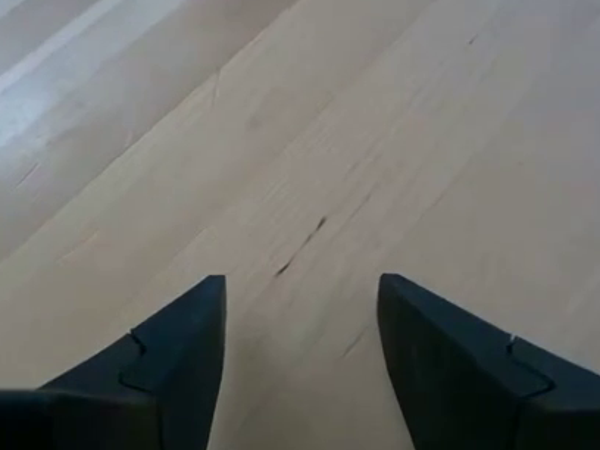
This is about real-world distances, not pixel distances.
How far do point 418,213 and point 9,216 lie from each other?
132mm

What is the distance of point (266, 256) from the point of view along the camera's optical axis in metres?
0.13

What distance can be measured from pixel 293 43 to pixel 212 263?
0.09 m

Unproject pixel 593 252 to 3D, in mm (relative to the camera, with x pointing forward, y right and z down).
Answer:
(118, 67, 6)

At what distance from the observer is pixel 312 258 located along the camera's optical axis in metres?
0.13

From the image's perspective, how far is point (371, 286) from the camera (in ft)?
0.40

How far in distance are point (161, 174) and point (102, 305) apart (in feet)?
0.15

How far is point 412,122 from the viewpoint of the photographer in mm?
147

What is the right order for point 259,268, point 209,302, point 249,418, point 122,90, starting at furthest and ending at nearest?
point 122,90
point 259,268
point 249,418
point 209,302

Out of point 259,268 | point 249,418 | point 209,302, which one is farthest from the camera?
point 259,268

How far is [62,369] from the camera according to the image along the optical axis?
12.0 centimetres

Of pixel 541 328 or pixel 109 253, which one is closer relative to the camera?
pixel 541 328

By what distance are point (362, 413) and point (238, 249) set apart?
2.09 inches

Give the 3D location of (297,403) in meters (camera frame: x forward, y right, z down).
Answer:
(0.108, -0.001, 0.040)

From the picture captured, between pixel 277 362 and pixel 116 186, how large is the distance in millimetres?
81

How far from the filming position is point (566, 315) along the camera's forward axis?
0.11m

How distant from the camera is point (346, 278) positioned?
4.84 inches

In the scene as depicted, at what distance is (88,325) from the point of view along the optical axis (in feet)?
0.41

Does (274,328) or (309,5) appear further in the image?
(309,5)

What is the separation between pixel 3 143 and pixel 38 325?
3.42 inches

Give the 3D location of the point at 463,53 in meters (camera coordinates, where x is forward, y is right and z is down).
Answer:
(0.159, 0.052, -0.055)

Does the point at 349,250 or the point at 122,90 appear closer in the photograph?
the point at 349,250

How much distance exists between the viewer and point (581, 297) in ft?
0.37
